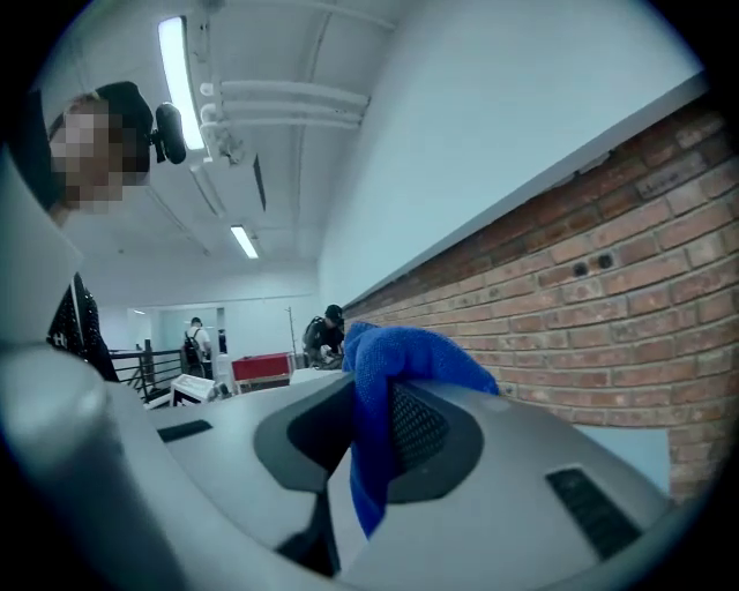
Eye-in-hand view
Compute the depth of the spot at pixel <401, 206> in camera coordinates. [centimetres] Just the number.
83.0
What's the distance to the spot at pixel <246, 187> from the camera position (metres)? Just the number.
1.647
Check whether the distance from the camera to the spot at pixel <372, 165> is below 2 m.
Yes.
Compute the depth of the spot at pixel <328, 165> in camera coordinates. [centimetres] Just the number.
199.7
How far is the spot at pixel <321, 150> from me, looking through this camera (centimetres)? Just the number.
174.4
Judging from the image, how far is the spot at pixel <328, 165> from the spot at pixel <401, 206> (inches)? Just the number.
72.4
